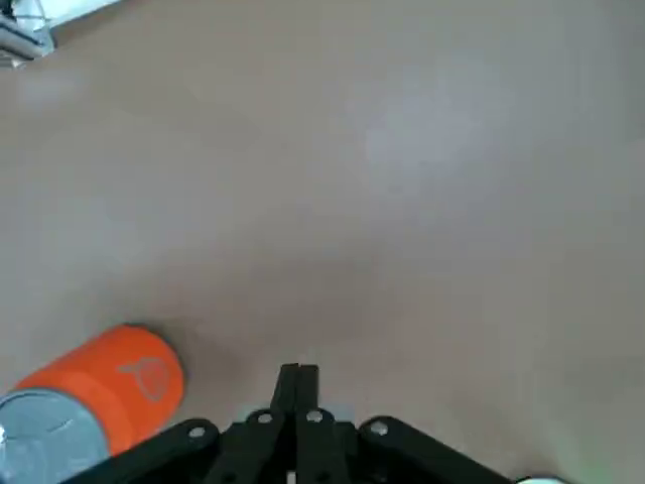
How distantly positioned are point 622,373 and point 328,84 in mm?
643

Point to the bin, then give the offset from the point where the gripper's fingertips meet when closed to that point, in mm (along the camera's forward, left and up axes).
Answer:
(100,398), offset (319, 266, -136)

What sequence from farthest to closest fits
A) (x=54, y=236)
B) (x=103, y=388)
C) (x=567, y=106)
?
(x=54, y=236)
(x=567, y=106)
(x=103, y=388)

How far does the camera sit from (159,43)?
595 mm

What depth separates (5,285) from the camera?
66.3 centimetres

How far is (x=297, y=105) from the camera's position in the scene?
592mm

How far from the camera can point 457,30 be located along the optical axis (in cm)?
56.4

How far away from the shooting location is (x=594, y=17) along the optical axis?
549mm

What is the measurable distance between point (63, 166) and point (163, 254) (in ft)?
0.706

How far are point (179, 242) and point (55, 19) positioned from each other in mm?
385

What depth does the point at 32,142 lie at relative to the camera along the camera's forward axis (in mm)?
628

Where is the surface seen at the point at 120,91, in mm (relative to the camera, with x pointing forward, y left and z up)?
(608, 319, 239)

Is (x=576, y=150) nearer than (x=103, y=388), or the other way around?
(x=103, y=388)

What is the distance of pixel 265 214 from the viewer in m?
0.617

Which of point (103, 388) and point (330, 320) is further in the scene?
point (330, 320)

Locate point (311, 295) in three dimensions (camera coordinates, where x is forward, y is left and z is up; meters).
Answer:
(0.629, 0.019, -0.084)

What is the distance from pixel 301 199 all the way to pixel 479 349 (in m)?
0.370

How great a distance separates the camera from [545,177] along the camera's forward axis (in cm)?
58.1
